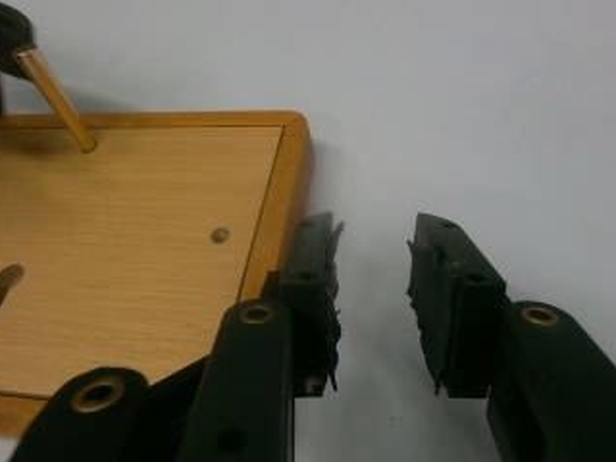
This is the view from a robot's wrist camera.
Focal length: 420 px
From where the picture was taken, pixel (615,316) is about 11.8 centimeters away.
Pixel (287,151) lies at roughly 15.0 centimeters from the camera.
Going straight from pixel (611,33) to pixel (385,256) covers 16.5 centimeters.
